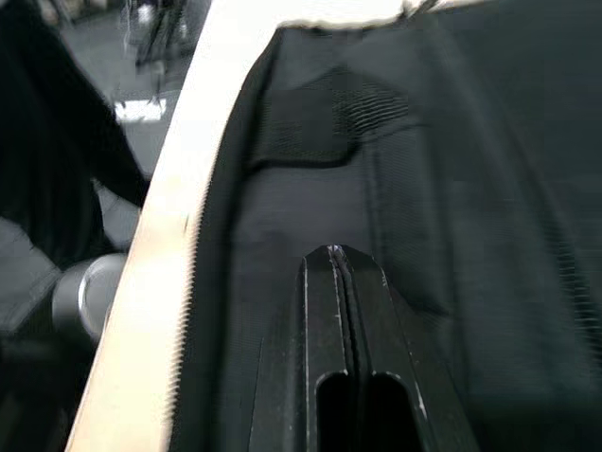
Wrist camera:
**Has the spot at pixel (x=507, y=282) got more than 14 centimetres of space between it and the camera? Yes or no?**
No

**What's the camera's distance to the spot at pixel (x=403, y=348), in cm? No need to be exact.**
That's 6 centimetres.

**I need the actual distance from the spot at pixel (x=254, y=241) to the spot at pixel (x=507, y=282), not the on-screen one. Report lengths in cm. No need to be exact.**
That's roughly 7 centimetres.

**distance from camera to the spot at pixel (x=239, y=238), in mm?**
Close to 118 millimetres.

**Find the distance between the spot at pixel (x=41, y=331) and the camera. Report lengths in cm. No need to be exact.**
Estimated at 35 centimetres.

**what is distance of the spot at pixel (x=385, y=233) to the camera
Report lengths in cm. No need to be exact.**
It's 11 centimetres away.

